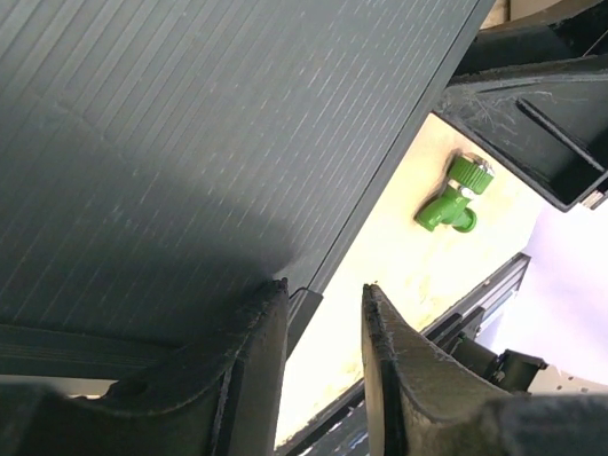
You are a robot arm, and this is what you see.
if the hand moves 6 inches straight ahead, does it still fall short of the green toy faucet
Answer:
Yes.
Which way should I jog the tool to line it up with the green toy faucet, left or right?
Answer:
Right.
